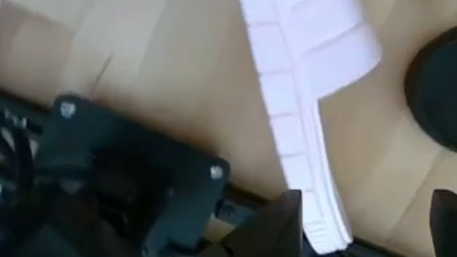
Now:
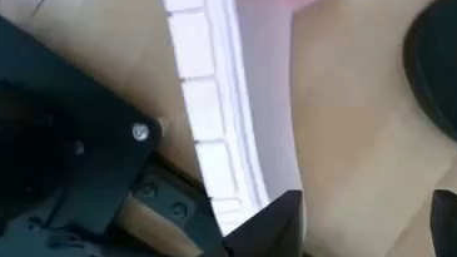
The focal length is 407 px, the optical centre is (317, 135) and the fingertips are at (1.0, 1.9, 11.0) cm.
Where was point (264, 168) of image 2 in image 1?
[337, 198]
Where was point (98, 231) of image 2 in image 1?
[191, 247]
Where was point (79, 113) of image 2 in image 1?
[163, 165]
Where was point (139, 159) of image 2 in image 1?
[217, 191]
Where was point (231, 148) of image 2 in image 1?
[318, 194]
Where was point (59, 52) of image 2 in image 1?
[127, 115]
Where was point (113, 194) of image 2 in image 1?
[200, 219]
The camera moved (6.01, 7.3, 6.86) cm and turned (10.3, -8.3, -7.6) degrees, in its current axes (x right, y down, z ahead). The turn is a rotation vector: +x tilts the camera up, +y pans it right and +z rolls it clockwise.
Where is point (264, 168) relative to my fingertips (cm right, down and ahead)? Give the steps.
In image 1: (337, 198)
Lens distortion: small
Without the rotation = (337, 198) rotated by (-10.3, 8.3, 7.6) degrees = (385, 284)
Shift in x = 385 - 264 = 121 px
Pixels from centre = 385 - 317 = 68 px
Depth = (focal length * move right - pixels from centre * move ahead) / shift = (407 * 6.01 - 68 * 6.86) / 121 = (2446.07 - 466.48) / 121 = 1979.59 / 121 = 16.4 cm
Right of the camera = (x - centre x) * depth / focal length = (264 - 317) * 16.4 / 407 = -2.1 cm
Down from the camera = (y - centre y) * depth / focal length = (168 - 135) * 16.4 / 407 = 1.3 cm
From the fingertips = (right, down, depth) - fingertips = (-2.1, 1.3, 16.4) - (1.0, 1.9, 11.0) = (-3.1, -0.6, 5.4) cm
If I closed now, would that point be between the fingertips? no
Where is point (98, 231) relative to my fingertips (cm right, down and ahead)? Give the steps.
In image 1: (191, 247)
Lens distortion: small
Without the rotation = (191, 247) rotated by (-10.3, 8.3, 7.6) degrees = (229, 310)
Shift in x = 229 - 98 = 131 px
Pixels from centre = 229 - 317 = -88 px
Depth = (focal length * move right - pixels from centre * move ahead) / shift = (407 * 6.01 - (-88) * 6.86) / 131 = (2446.07 - (-603.68)) / 131 = 3049.75 / 131 = 23.3 cm
Right of the camera ≈ -12.7 cm
Down from the camera ≈ 5.5 cm
From the fingertips = (right, down, depth) - fingertips = (-12.7, 5.5, 23.3) - (1.0, 1.9, 11.0) = (-13.7, 3.6, 12.3) cm
If I closed now, would that point be between the fingertips? no
